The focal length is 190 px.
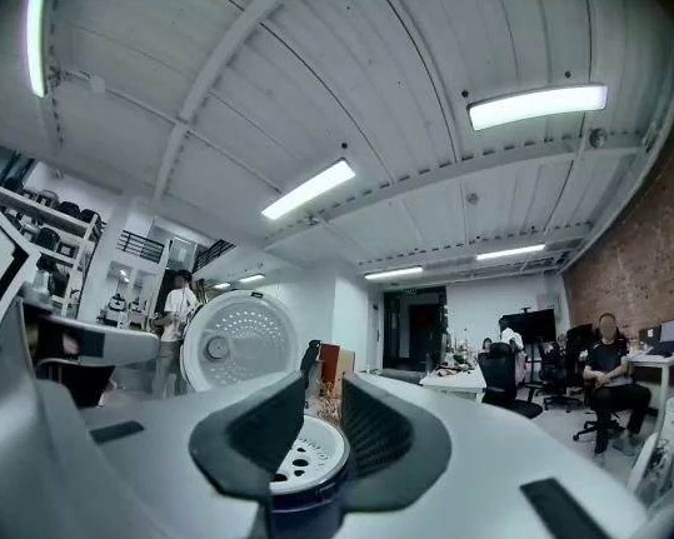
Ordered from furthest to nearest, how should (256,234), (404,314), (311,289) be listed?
(404,314), (311,289), (256,234)

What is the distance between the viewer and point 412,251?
3.752 meters

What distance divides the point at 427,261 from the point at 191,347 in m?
3.985

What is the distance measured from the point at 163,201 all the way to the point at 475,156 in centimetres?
416.4

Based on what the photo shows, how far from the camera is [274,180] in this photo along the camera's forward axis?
215.4cm

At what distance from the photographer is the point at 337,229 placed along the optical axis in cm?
312.2

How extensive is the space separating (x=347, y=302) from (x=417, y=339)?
87.85 inches

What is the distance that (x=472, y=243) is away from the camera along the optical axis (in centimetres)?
317.1

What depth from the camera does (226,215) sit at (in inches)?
111.27

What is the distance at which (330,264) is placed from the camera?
412.9 cm

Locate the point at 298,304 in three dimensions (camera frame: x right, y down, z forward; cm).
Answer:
(-90.1, 81.3, 427.3)

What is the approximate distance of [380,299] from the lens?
5.350 meters

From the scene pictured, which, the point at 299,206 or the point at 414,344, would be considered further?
the point at 414,344

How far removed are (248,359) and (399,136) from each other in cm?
205.1

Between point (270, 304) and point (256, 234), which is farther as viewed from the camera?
point (256, 234)

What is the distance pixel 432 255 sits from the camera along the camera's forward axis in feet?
11.859

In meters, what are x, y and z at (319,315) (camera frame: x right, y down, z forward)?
(-0.360, 0.960, 3.822)

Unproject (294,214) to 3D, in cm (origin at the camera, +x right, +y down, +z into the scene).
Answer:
(-64.8, -85.6, 282.4)

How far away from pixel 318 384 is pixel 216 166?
3784 mm

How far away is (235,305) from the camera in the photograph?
366mm

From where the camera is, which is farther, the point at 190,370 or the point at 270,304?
the point at 270,304

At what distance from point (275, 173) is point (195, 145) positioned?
983 mm

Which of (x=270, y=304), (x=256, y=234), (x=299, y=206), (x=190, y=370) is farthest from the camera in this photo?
(x=256, y=234)
